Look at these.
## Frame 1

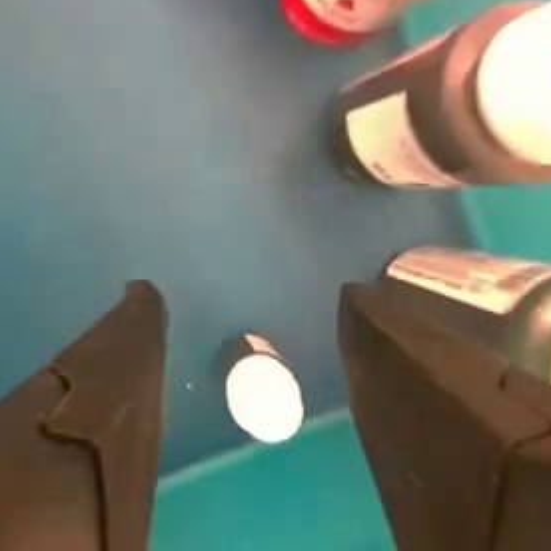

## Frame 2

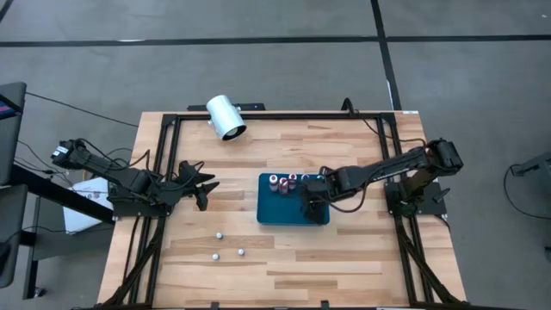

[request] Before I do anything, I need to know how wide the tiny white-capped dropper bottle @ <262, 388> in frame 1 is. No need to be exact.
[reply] 2 cm.
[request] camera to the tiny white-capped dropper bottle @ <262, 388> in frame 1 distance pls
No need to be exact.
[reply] 16 cm.
